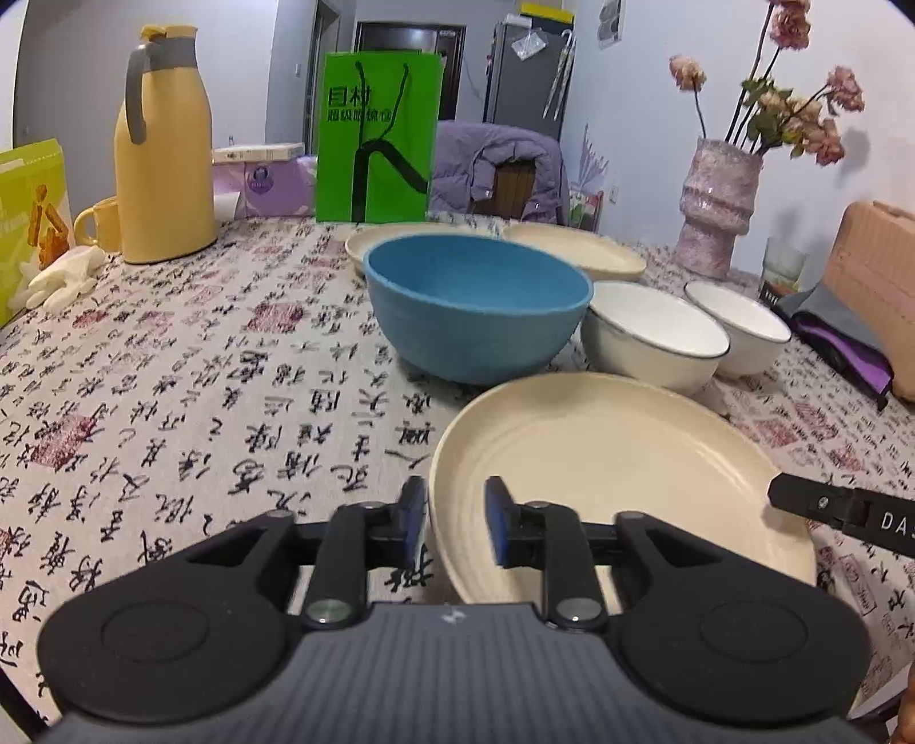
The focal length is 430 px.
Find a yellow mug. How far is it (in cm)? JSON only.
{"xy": [106, 218], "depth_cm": 44.7}
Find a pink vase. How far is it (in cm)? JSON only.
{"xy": [722, 182], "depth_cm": 55.4}
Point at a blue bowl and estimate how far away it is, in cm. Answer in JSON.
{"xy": [478, 311], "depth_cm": 21.4}
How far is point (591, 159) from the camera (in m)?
2.15
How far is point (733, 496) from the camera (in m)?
0.20
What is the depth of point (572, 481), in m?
0.20
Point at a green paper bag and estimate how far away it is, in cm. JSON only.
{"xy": [379, 119], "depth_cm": 54.2}
